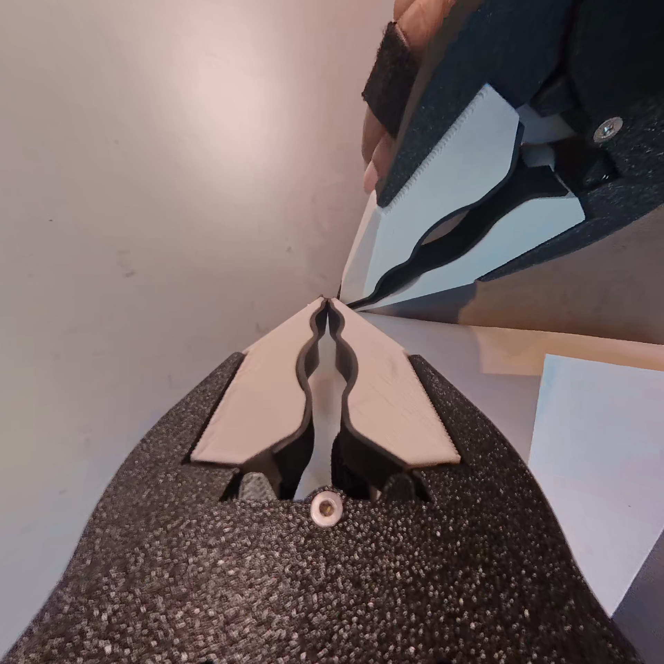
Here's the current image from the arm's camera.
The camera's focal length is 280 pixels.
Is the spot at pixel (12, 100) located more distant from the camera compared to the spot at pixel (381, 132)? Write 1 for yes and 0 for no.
1

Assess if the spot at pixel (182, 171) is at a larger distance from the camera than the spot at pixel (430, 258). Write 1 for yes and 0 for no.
1

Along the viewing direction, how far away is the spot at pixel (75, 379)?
0.141 m

